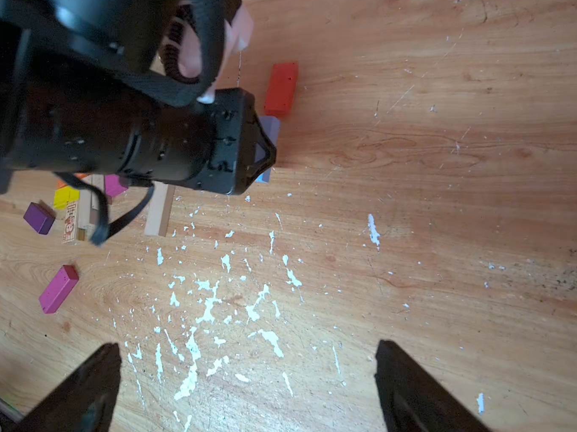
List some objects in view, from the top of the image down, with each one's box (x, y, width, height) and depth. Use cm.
1. red block: [264, 62, 34, 56], 34.7 cm
2. wooden block: [76, 176, 17, 54], 43.7 cm
3. wooden block: [144, 182, 31, 54], 37.6 cm
4. yellow block: [53, 186, 26, 24], 46.5 cm
5. wooden block: [62, 201, 24, 43], 42.9 cm
6. purple block: [24, 202, 30, 33], 47.8 cm
7. magenta block: [40, 265, 39, 49], 40.8 cm

